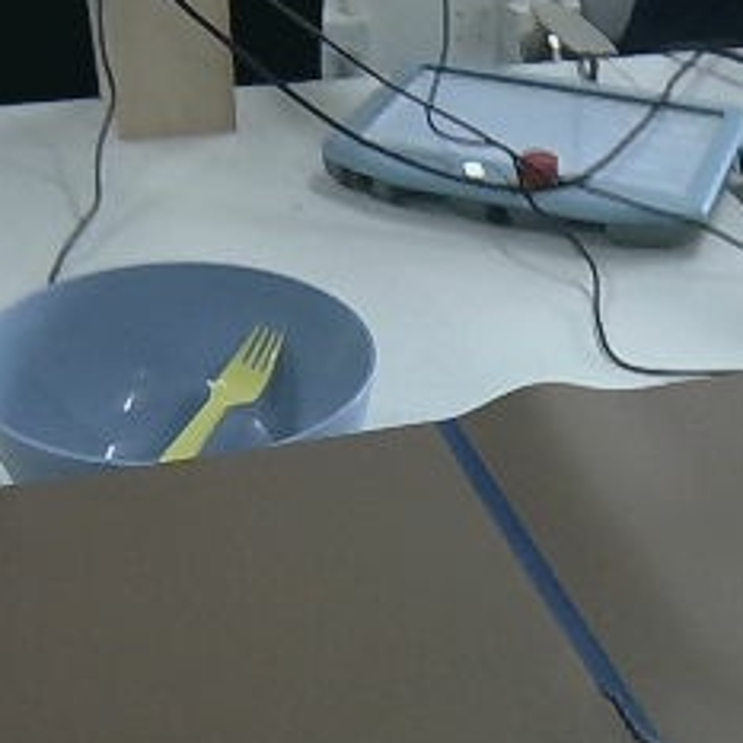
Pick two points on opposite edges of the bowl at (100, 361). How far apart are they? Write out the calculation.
Actual size ~ 8.9 cm
Edge pixels: (154, 265), (179, 426)
Apparent size = sqrt((179 - 154)**2 + (426 - 265)**2) = 163 px
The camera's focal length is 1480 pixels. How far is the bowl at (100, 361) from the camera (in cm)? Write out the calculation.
Distance from the camera = focal length * actual size / apparent size = 1480 * 8.9 / 163 = 80.8 cm
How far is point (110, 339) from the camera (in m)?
0.784
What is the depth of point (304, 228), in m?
1.061
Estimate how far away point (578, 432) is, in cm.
68.2
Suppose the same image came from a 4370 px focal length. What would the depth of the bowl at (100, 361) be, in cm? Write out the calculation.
Distance from the camera = focal length * actual size / apparent size = 4370 * 8.9 / 163 = 238.6 cm
